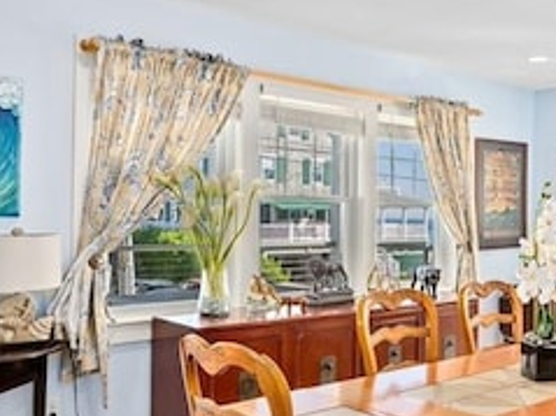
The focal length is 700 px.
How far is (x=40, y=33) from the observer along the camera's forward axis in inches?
144

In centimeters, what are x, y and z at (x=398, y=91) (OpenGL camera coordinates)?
(88, 83, -493)

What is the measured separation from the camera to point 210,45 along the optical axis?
4.08 m

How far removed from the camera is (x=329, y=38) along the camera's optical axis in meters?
4.53

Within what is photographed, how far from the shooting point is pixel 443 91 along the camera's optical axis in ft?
17.0

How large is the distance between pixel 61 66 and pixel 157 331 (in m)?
1.40

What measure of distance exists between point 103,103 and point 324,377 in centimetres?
181

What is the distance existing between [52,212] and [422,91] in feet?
8.80

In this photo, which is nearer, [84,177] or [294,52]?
[84,177]

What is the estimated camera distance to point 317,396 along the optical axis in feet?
8.47

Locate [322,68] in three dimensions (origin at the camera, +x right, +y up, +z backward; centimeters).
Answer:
(31, 90, -453)

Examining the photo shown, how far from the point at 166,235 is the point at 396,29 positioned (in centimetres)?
182

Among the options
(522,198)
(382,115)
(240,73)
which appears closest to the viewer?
(240,73)

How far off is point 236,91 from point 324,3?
0.69 meters

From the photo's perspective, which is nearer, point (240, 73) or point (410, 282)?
point (240, 73)

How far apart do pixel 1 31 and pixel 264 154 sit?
149cm

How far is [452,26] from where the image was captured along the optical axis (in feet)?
13.4

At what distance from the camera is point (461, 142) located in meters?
5.16

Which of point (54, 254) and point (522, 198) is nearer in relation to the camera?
point (54, 254)

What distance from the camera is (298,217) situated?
4.56 meters

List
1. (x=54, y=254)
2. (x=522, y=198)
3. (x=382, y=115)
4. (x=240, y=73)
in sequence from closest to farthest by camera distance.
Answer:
(x=54, y=254)
(x=240, y=73)
(x=382, y=115)
(x=522, y=198)

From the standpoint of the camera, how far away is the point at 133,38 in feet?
12.7

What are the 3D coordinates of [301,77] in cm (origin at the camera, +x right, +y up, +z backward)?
(17, 81, -441)
